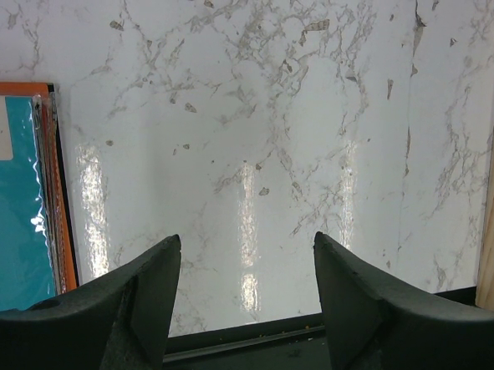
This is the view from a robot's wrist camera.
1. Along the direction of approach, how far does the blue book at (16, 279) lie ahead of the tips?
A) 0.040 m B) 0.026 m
B
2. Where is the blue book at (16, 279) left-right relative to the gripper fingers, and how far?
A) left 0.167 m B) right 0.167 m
A
